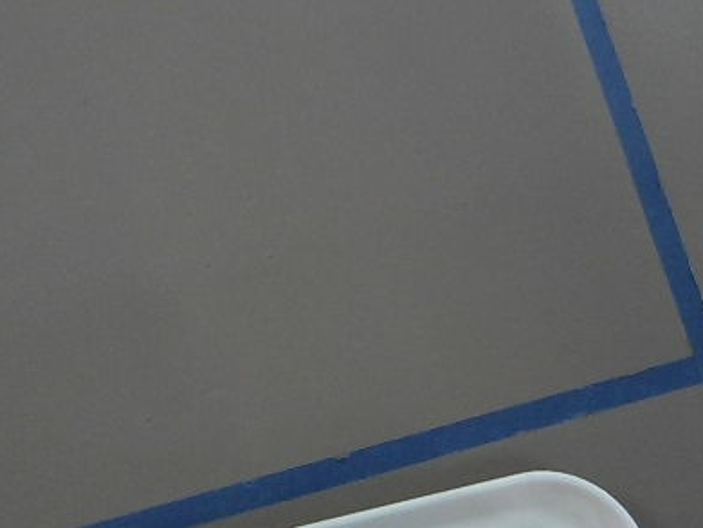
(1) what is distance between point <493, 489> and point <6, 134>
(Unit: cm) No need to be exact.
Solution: 22 centimetres.
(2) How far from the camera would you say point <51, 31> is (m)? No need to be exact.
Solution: 0.33 metres.
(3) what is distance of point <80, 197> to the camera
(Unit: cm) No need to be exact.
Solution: 32 centimetres.
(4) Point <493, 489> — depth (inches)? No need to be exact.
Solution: 11 inches.
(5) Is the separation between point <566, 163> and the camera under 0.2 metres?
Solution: No.
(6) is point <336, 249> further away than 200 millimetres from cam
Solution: Yes.
